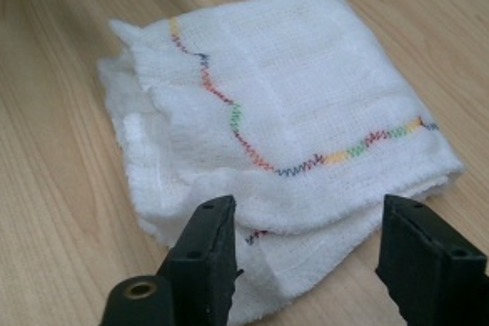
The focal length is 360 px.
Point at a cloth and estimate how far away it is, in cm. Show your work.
Location: (267, 111)
Opposite edges: (175, 19), (347, 253)
Size in pixels = sqrt((347 - 175)**2 + (253 - 19)**2) = 290 px
Real size ~ 13.3 cm
Depth = focal length * real size / size in pixels = 360 * 13.3 / 290 = 16.5 cm
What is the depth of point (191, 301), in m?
0.07
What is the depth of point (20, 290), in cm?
13.2
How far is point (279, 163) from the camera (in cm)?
15.1
